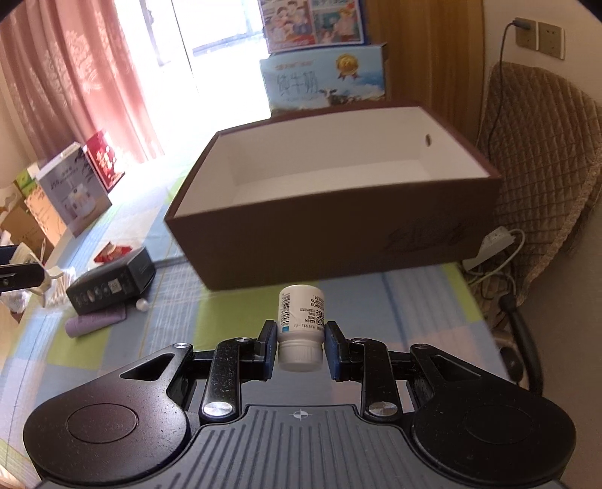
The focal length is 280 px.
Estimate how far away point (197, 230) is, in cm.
27.1
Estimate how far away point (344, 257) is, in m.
0.301
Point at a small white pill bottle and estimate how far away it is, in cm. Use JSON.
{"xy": [300, 327], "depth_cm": 12.5}
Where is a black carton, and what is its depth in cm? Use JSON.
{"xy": [112, 288], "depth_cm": 32.0}
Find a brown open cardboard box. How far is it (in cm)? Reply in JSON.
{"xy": [339, 211], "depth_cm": 25.3}
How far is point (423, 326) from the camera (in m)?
0.262
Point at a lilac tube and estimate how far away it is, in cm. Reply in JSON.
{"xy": [96, 321], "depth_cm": 32.4}
